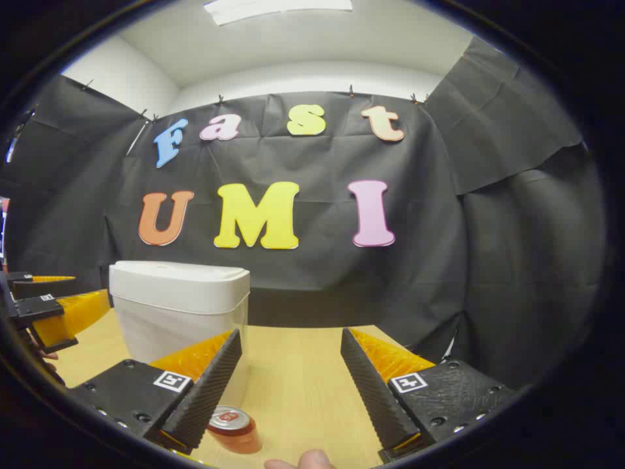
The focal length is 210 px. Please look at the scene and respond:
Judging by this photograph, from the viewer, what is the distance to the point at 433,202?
30.60 inches

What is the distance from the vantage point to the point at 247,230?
2.713 ft

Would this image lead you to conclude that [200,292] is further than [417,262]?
No

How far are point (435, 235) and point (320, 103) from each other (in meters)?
0.947

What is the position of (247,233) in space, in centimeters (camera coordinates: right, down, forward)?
(-27.0, -0.6, 82.5)

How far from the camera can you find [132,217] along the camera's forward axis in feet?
2.639

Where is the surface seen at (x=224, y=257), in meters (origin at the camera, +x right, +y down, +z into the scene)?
(-0.369, 0.109, 0.808)

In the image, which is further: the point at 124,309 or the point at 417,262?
the point at 417,262

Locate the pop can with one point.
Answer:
(232, 428)

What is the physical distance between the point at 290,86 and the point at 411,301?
151.6 centimetres

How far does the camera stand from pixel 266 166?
877 mm

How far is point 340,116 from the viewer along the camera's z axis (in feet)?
2.979

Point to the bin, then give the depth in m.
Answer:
[180, 312], 0.195 m

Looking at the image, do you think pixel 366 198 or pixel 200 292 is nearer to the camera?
pixel 200 292

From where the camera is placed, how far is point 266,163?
88.0cm

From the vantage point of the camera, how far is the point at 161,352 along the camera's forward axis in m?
0.187

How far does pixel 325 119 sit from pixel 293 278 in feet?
2.896

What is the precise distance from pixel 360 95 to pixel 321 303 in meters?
1.255

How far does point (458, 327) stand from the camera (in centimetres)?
69.2
